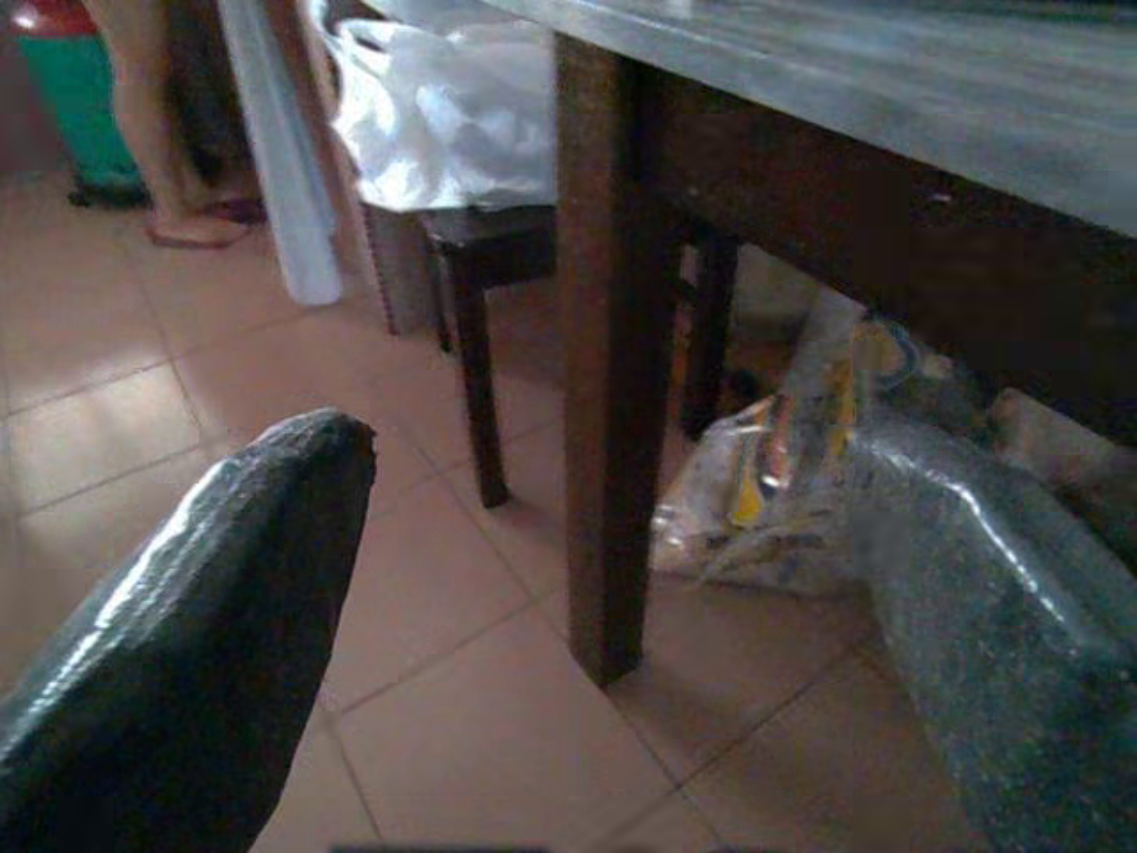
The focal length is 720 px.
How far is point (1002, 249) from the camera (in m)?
0.26
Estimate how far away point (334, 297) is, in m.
1.44
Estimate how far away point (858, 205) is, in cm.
30.4
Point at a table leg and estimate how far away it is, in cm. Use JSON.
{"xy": [617, 235], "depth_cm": 43.2}
